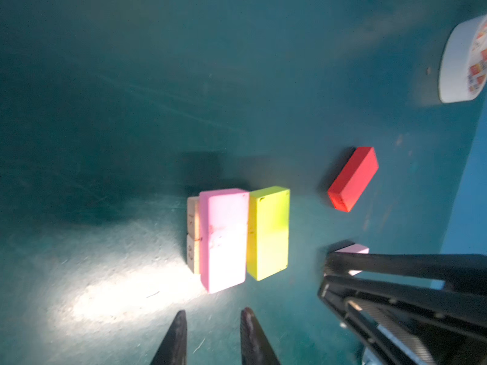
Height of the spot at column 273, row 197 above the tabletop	28mm
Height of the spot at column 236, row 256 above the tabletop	29mm
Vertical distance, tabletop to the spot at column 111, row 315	0mm
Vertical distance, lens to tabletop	132mm
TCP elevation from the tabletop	61mm
